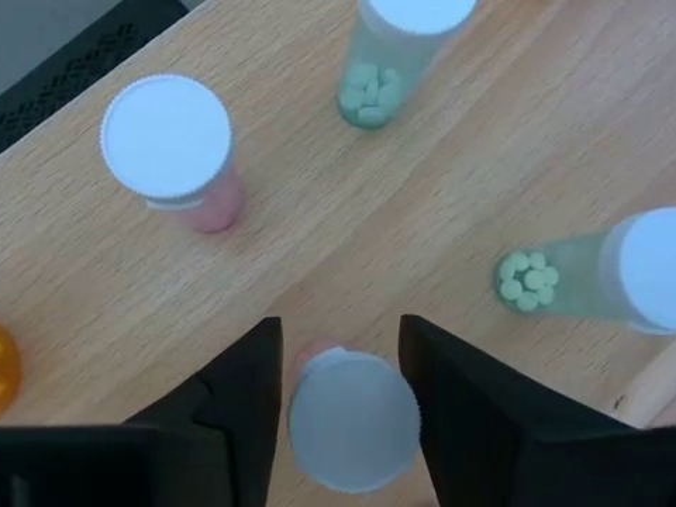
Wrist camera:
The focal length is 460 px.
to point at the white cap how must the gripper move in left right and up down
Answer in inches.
right: 0.0 / down: 0.2
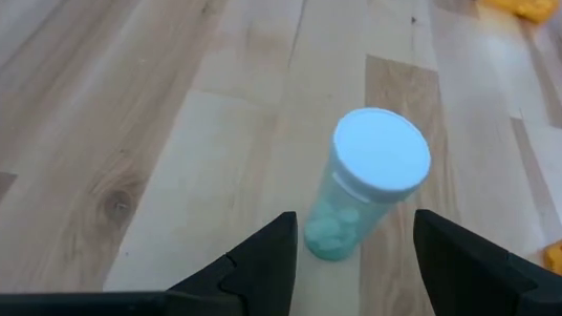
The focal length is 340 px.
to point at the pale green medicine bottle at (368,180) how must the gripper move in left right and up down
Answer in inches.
right: 0.0 / up: 1.0
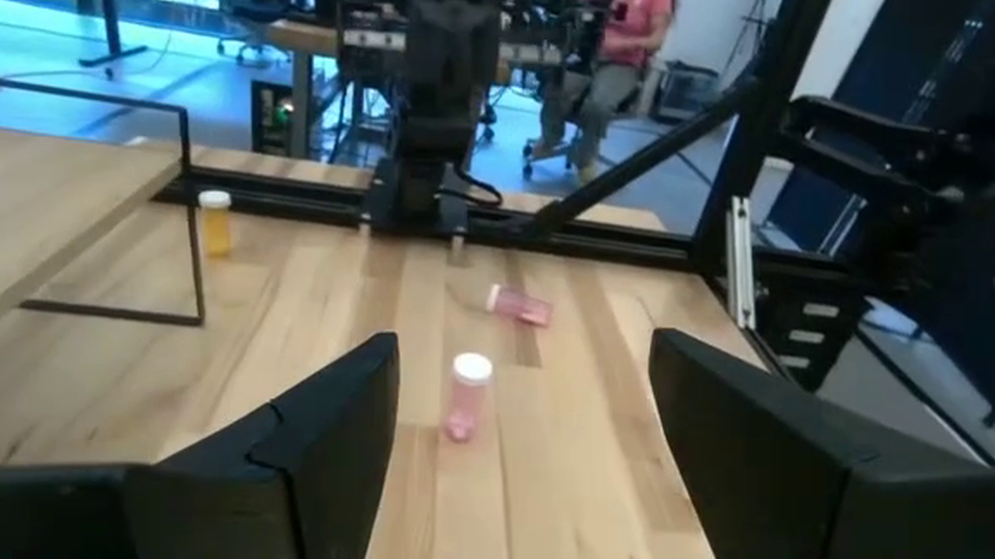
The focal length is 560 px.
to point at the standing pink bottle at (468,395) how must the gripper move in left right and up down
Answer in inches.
left: 0.6 / down: 6.4
